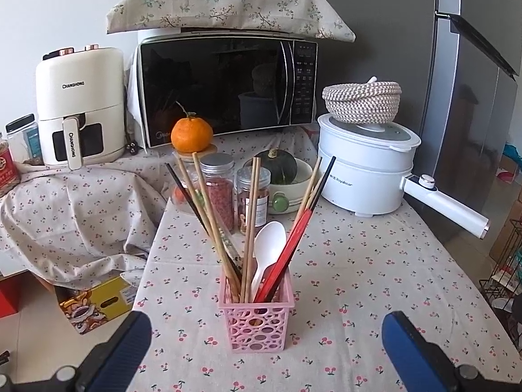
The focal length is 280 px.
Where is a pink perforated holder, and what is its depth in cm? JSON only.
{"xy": [256, 327], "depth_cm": 29.6}
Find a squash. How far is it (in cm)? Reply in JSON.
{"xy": [281, 163], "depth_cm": 54.8}
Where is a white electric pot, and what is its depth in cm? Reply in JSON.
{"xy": [371, 175], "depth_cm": 51.1}
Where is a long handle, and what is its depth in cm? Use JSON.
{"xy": [71, 141], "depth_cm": 45.1}
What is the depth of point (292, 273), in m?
0.447
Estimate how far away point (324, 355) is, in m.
0.326
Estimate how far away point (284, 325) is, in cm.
29.6
